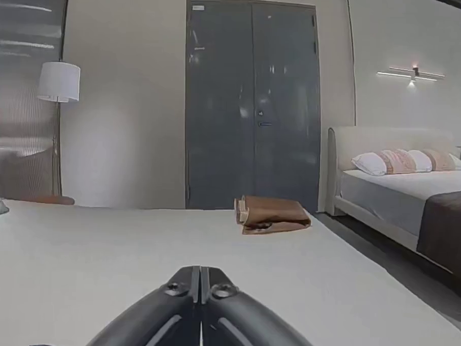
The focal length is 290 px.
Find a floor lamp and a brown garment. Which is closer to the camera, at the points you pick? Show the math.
Floor lamp: pixel (60, 78), depth ≈ 210.9 cm
Brown garment: pixel (259, 216), depth ≈ 105.9 cm
Compare the depths: 105.9 < 210.9
Closer: brown garment
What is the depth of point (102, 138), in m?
2.91
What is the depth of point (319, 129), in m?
3.01
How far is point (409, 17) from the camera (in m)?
2.96
